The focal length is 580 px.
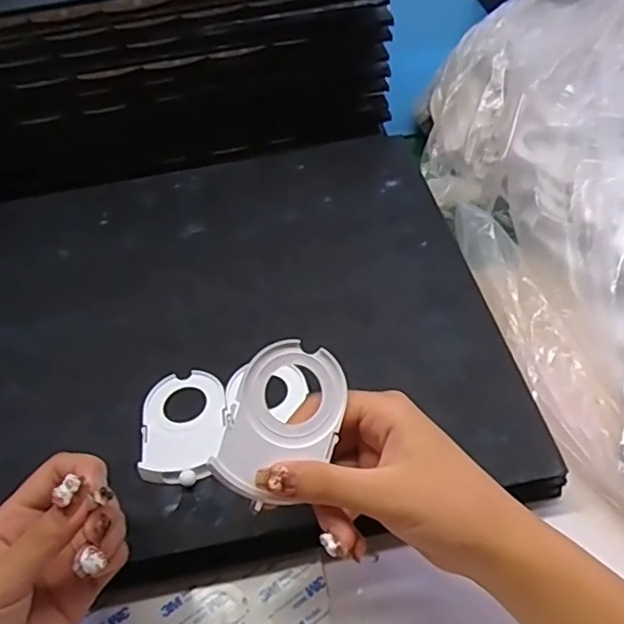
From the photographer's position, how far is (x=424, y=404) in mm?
378

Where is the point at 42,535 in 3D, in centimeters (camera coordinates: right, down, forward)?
(-12.7, 10.5, 27.4)

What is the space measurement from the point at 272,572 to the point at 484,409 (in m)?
0.168

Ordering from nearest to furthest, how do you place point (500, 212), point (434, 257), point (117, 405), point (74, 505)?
point (74, 505)
point (117, 405)
point (434, 257)
point (500, 212)

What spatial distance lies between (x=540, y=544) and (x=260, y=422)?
0.463ft

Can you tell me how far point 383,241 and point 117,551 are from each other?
30.0 cm

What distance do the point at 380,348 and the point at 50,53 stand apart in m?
0.371

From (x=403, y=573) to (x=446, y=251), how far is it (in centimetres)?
24.2

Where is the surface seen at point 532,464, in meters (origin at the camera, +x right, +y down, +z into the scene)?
(0.132, 0.092, 0.350)

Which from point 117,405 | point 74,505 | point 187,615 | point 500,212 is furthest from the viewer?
point 500,212

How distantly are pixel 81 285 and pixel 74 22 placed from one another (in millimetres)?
208

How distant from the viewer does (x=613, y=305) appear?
1.341 ft

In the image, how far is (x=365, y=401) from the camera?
0.298 meters

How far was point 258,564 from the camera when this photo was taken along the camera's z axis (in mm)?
361

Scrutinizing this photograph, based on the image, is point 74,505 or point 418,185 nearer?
point 74,505

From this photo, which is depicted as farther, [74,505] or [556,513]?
[556,513]

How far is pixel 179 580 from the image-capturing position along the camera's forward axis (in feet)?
1.183

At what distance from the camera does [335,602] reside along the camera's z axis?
13.56 inches

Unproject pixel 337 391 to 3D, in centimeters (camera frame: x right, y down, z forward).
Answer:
(1.3, 4.0, 29.5)

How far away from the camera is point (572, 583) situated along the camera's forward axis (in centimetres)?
26.4

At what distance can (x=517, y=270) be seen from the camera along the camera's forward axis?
1.504 ft

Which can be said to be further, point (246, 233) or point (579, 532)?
point (246, 233)

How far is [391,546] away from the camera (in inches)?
14.27
